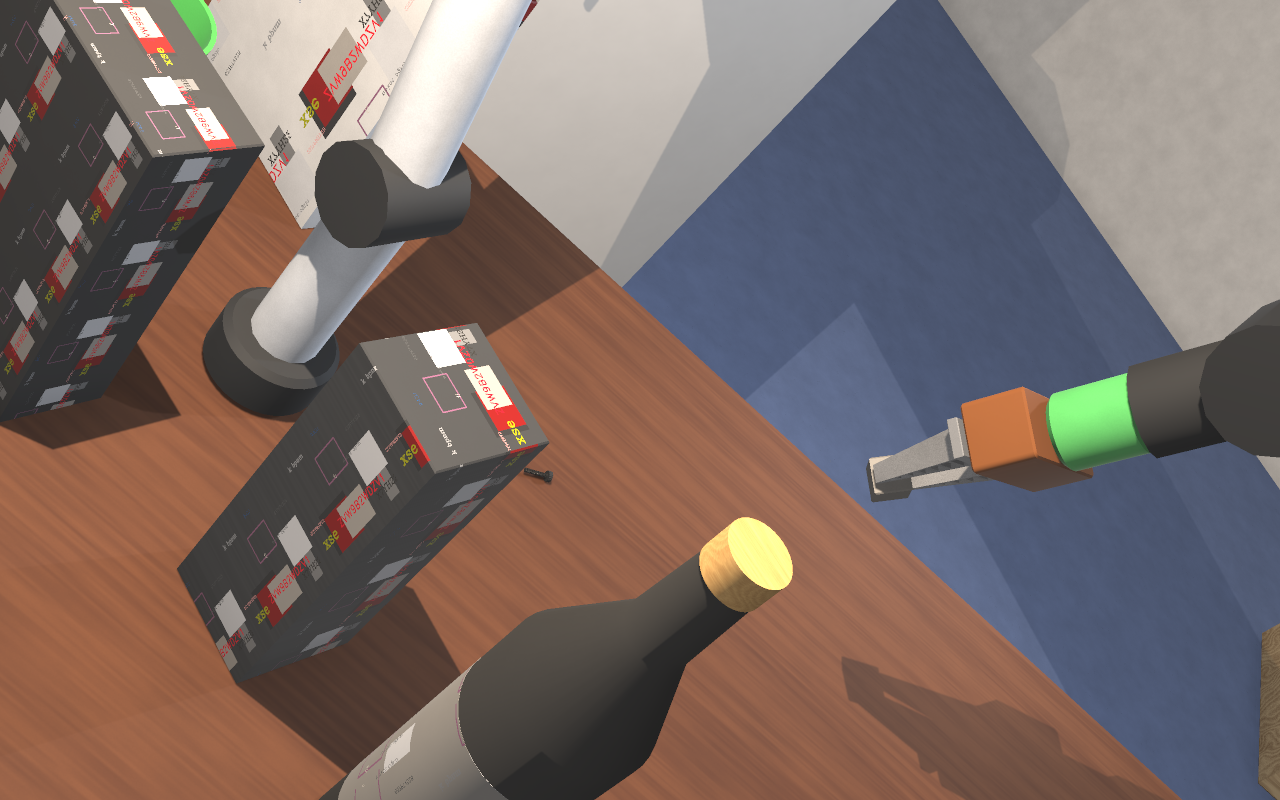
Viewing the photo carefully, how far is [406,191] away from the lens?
72.8 centimetres

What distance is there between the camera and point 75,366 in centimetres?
73.0

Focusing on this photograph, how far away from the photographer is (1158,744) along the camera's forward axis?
2567 mm

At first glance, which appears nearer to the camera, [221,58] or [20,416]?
[20,416]

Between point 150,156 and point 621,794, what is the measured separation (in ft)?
1.428

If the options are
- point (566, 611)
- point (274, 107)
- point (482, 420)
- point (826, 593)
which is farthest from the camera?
point (826, 593)

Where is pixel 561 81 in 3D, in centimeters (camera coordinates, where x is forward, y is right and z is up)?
(188.4, -9.9, 40.3)

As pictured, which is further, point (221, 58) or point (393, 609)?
point (221, 58)

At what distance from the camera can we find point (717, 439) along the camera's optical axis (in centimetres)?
107.6

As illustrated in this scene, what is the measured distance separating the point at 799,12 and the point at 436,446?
55.14 inches

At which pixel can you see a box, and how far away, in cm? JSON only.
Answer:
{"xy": [359, 496], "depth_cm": 64.4}

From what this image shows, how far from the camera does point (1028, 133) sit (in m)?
3.858

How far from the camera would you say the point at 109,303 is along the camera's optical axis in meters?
0.695

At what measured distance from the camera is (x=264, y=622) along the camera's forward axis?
70.5 cm

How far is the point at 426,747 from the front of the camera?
2.045ft

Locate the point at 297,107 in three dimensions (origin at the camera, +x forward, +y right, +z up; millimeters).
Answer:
(923, -212, 181)

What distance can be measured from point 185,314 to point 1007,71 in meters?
3.389

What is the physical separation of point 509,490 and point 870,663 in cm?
29.6
